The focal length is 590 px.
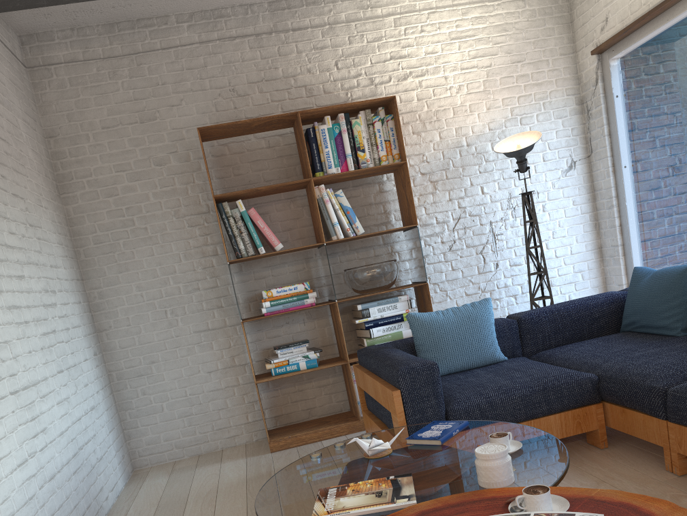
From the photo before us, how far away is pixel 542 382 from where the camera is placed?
2858 mm

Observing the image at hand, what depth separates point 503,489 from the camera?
156cm

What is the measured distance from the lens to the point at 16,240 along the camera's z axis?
10.2 feet

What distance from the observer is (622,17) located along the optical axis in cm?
433

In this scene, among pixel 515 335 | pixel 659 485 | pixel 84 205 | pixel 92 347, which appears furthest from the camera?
pixel 84 205

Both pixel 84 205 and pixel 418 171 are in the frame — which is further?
pixel 418 171

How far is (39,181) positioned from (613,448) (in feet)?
11.9

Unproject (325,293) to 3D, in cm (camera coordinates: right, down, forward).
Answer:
(-13, 26, 447)

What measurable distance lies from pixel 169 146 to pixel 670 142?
338cm

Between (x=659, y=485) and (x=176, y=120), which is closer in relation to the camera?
(x=659, y=485)

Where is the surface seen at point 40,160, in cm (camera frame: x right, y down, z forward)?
(-192, -60, 394)

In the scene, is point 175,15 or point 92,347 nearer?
point 92,347

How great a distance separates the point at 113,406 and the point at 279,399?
1.18 meters

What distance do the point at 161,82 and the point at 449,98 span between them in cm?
206

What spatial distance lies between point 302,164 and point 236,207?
0.56 meters

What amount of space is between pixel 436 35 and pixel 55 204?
2936 mm

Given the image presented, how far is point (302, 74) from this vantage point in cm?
453

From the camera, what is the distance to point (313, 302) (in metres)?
4.12

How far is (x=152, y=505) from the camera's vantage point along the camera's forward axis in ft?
10.8

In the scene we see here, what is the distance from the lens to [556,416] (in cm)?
281

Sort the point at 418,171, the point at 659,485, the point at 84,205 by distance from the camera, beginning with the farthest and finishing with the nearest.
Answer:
the point at 418,171, the point at 84,205, the point at 659,485

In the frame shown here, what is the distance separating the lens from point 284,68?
177 inches

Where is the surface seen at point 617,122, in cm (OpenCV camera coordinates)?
(199, -96, 457)
